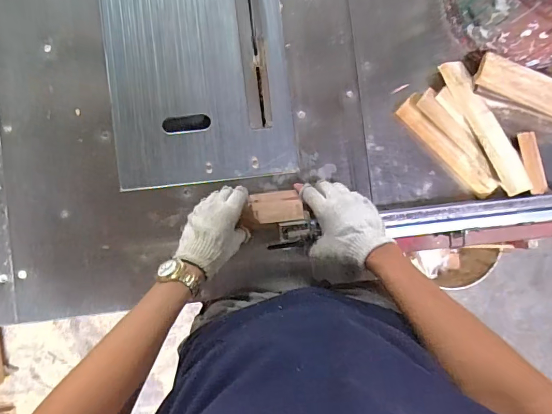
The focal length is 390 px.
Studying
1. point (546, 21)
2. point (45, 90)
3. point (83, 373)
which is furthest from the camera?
point (45, 90)

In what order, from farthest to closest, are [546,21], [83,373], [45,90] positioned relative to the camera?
[45,90], [546,21], [83,373]

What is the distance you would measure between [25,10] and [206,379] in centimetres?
61.8

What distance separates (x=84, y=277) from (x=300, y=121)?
418mm

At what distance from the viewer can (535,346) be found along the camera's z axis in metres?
1.275

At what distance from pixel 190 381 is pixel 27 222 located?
1.327 ft

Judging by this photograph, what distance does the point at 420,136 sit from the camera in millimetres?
633

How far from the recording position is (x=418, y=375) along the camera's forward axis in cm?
31.0

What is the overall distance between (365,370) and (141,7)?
61.9cm

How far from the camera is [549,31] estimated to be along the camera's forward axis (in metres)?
0.515

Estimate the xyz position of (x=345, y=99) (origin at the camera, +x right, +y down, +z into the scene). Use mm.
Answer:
(115, -177, 642)

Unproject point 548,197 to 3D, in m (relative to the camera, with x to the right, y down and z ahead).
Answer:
(0.425, -0.015, 0.607)

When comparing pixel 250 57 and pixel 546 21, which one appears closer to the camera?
pixel 546 21

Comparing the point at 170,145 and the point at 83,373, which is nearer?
the point at 83,373

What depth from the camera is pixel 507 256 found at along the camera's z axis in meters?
1.309

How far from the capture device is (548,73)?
631 millimetres

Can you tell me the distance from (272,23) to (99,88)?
0.296 m

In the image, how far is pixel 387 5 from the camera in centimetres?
63.8

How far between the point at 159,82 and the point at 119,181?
17.0 centimetres

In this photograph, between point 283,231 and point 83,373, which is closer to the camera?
point 83,373

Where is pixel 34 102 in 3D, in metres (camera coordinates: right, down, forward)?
(-0.374, -0.162, 0.605)

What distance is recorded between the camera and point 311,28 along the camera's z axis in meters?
0.640

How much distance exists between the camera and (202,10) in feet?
2.066
